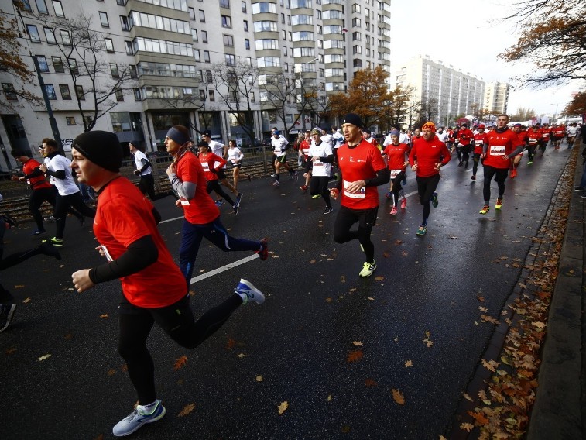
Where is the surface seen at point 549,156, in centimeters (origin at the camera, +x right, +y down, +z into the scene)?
(1691, -417, 1981)

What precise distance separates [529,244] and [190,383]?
6.04 metres

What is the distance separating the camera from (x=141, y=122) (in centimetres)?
3933

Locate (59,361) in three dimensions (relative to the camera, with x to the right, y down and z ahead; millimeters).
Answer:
(-2465, 1489, 3047)

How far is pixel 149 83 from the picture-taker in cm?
3638

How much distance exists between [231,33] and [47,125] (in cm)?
2913

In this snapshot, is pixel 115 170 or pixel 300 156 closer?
pixel 115 170

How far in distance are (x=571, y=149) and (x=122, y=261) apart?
32.4m

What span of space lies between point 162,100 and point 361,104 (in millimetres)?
29338

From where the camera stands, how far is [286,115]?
5499 centimetres

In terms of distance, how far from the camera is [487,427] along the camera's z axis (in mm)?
2157

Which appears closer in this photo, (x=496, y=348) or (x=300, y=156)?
(x=496, y=348)

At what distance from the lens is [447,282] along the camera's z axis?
4.28 m

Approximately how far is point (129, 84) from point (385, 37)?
6104 cm

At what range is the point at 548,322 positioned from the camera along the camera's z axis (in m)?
3.18

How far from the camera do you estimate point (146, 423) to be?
2.30 metres

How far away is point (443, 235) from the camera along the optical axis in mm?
6197

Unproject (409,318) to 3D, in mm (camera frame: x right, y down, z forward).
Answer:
(1373, 1160, 3491)

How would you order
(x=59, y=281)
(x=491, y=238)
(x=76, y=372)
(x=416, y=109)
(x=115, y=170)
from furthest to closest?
(x=416, y=109) > (x=491, y=238) > (x=59, y=281) > (x=76, y=372) > (x=115, y=170)

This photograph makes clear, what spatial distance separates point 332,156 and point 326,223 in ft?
5.86

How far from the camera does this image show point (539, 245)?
213 inches

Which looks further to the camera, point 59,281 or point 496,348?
point 59,281

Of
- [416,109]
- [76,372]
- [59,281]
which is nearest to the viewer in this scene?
[76,372]
